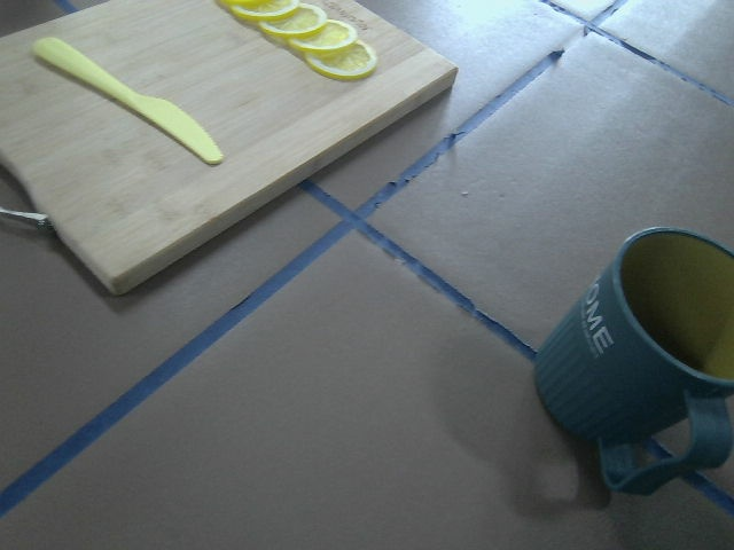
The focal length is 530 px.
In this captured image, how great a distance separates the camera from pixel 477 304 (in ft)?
1.108

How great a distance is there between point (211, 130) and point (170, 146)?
31 millimetres

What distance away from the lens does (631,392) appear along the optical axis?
0.800 ft

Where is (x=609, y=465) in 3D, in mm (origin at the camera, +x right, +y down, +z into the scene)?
(124, 96, 273)

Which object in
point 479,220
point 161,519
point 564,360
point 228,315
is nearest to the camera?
point 161,519

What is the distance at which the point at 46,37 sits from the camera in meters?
0.400

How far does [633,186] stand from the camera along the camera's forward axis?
0.428 metres

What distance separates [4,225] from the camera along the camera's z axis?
0.318m

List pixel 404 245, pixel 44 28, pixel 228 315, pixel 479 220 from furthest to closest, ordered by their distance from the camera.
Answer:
pixel 44 28 > pixel 479 220 > pixel 404 245 > pixel 228 315

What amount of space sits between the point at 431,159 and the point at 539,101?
140 mm

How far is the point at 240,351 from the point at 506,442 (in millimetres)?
153

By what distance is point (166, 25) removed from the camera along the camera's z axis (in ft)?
1.410

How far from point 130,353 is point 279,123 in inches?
7.55

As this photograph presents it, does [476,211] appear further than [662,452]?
Yes

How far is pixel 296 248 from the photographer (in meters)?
0.340

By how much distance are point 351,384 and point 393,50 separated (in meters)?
0.304

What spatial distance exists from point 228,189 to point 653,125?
382 millimetres

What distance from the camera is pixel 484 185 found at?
0.402 metres

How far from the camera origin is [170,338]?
0.958 feet

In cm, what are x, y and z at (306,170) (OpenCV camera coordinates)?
(-4.2, -7.5, 36.9)

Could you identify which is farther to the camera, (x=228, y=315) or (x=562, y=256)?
(x=562, y=256)

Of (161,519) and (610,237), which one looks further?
(610,237)

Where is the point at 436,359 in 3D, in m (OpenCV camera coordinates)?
(0.040, 0.047, 0.310)
